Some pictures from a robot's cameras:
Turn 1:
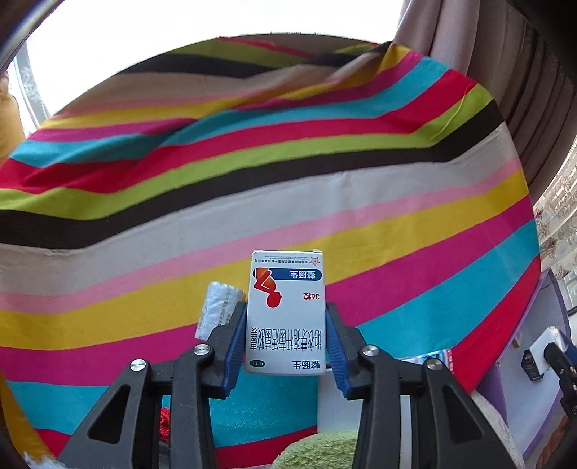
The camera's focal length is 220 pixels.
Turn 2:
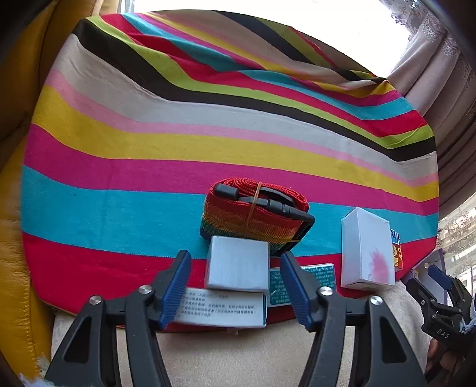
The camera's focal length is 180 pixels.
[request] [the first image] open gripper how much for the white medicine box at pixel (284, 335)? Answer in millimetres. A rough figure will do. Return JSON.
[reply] {"result_mm": 39}
